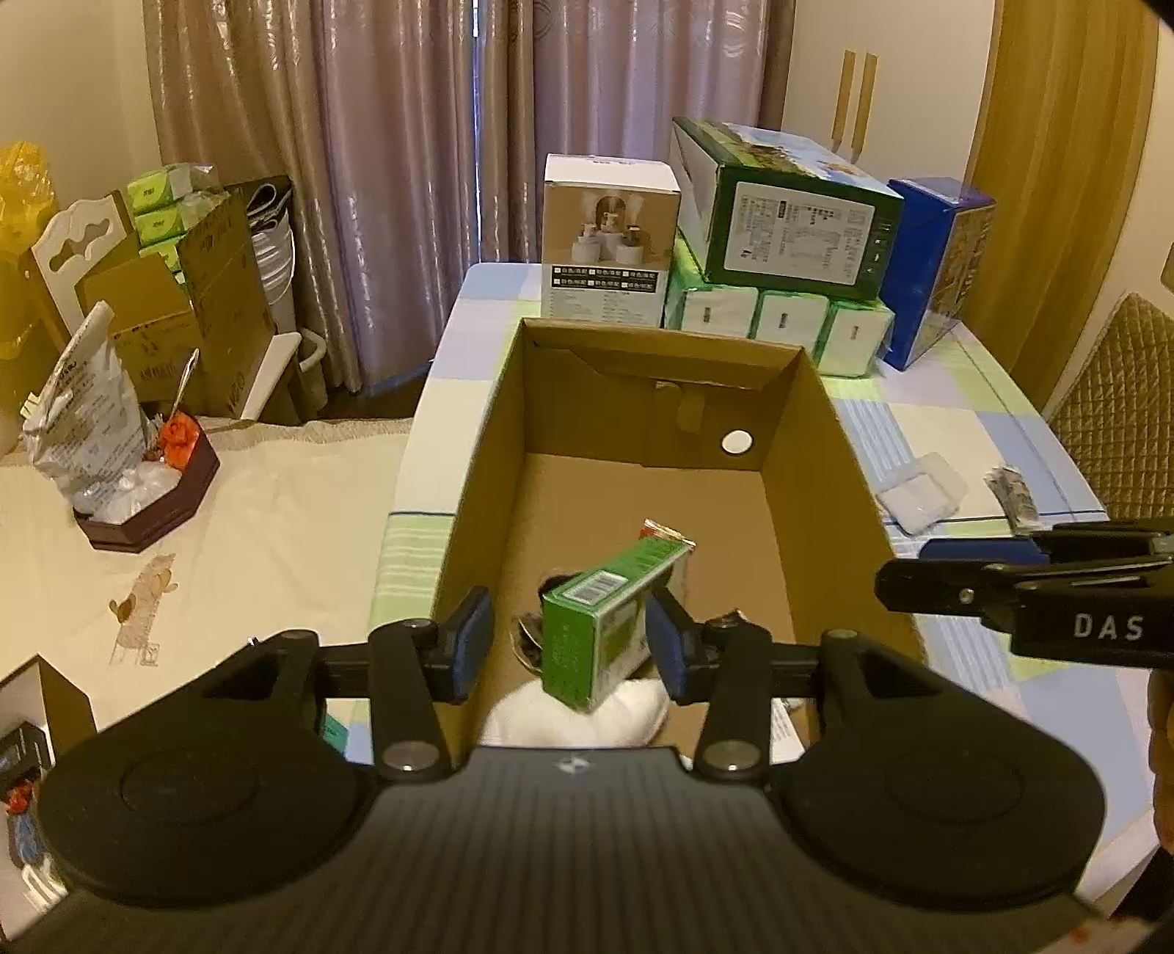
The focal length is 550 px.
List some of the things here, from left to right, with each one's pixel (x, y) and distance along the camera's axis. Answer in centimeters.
white plastic bag: [141, 486], 68.9 cm
green tissue pack: [158, 188], 84.0 cm
dark red tray: [172, 510], 71.0 cm
open cardboard box: [221, 310], 92.7 cm
white cloth: [287, 533], 73.3 cm
open cardboard box: [589, 434], 44.7 cm
white product box: [609, 224], 50.4 cm
white cloth: [632, 715], 26.0 cm
blue box: [943, 230], 47.2 cm

